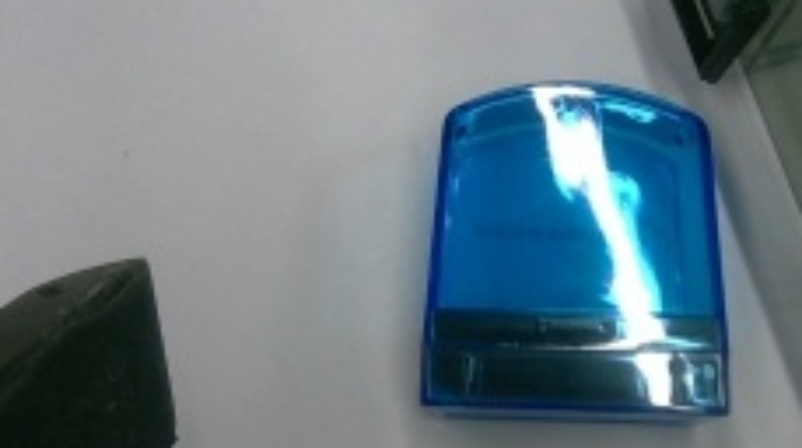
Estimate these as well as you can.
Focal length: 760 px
The real width of the blue case is roughly 49 mm.
The depth of the blue case is 128 mm.
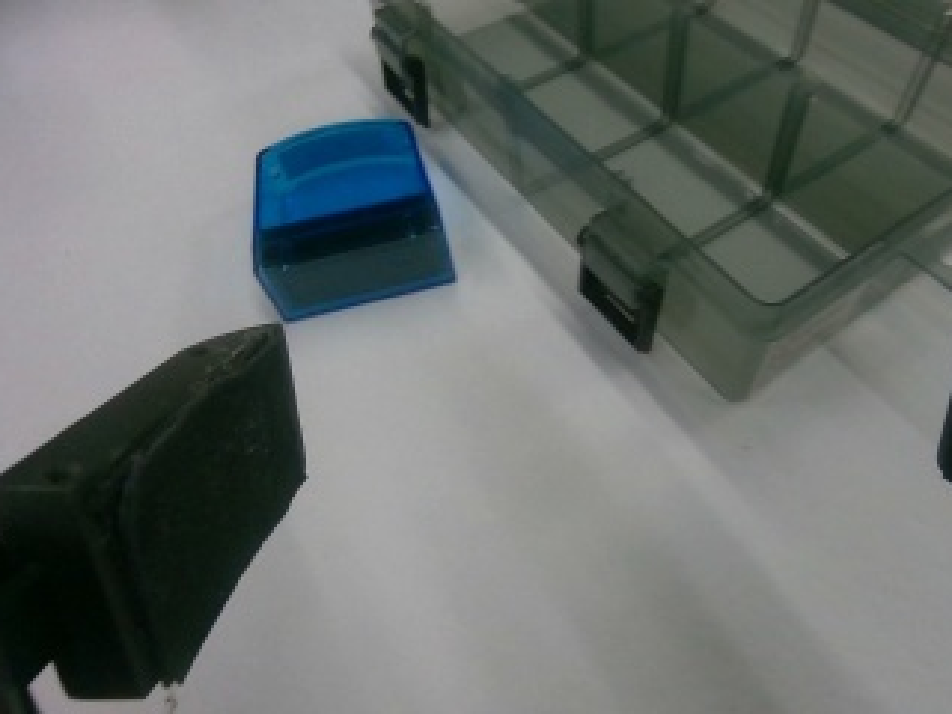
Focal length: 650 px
The real width of the case is roughly 49 mm.
The depth of the case is 174 mm.
